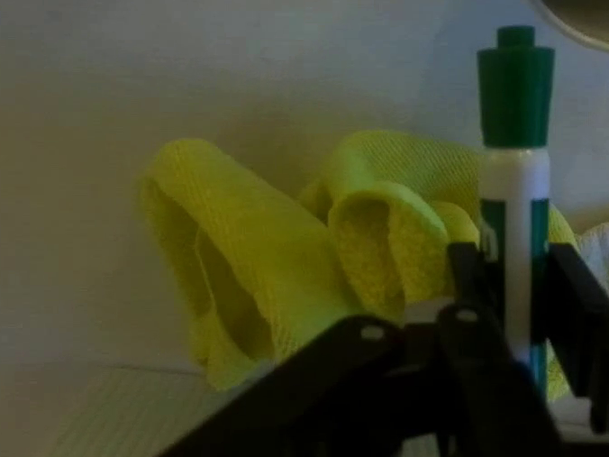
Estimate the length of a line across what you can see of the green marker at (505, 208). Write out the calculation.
Physical span ≈ 1.6 cm
Opposite edges: (480, 208), (547, 210)
Span in pixels = √((547 − 480)² + (210 − 208)²) = 67 px
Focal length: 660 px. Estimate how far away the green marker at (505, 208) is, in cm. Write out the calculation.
Distance = focal length × physical span ÷ span in pixels = 660 × 1.6 ÷ 67 = 15.8 cm
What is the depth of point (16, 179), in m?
0.309
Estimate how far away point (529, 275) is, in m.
0.157
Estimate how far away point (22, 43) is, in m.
0.286
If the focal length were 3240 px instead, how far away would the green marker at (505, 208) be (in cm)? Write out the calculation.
Distance = focal length × physical span ÷ span in pixels = 3240 × 1.6 ÷ 67 = 77.4 cm
